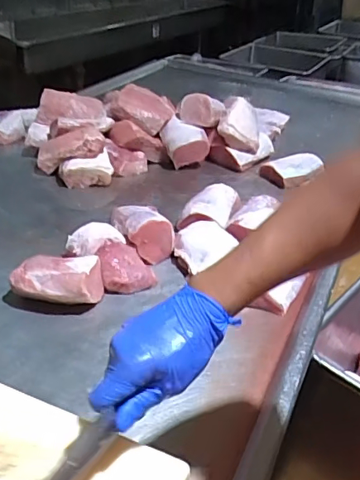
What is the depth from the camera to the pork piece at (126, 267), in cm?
92.6
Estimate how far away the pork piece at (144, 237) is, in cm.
101.6
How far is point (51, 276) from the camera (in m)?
0.826
